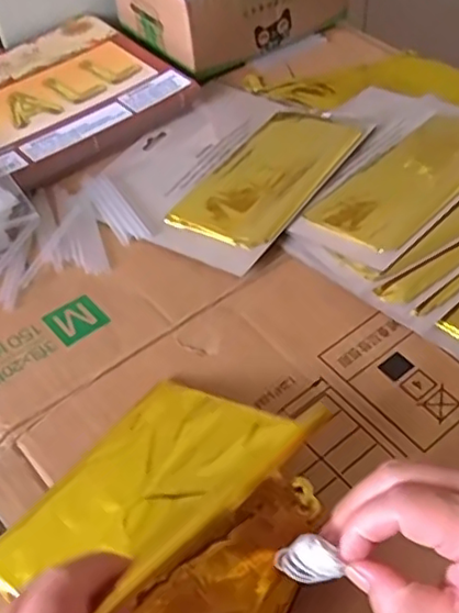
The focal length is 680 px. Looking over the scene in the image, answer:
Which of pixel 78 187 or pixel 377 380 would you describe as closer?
pixel 377 380

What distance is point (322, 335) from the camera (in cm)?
43.5

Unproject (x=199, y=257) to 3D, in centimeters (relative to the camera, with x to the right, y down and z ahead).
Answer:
(-2.0, -3.3, 47.7)

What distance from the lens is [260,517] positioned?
35.6 cm

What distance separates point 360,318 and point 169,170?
20.1 cm

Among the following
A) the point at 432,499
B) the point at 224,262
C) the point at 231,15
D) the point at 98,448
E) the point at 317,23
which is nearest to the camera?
the point at 432,499

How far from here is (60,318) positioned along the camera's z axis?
457mm

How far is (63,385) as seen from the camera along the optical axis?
41.8cm

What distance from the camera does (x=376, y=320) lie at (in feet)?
1.427

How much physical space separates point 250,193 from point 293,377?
0.159m

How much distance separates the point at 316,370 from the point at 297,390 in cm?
1.9

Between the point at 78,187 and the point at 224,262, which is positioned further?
the point at 78,187

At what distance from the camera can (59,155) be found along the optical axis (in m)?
0.546

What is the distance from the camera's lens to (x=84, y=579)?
25.9 centimetres

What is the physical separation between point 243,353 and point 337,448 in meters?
0.088

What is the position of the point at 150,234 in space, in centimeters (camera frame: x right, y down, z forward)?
(-5.5, -5.0, 49.9)

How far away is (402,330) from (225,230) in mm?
146

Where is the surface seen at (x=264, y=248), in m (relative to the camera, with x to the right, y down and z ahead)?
(0.024, -0.039, 0.473)

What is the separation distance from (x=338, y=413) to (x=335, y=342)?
2.08 inches

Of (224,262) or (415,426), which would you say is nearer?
(415,426)

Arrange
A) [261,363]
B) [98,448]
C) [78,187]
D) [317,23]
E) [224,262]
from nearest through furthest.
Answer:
[98,448] → [261,363] → [224,262] → [78,187] → [317,23]

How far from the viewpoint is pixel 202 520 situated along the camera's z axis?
12.75 inches

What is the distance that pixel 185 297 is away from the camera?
459 millimetres
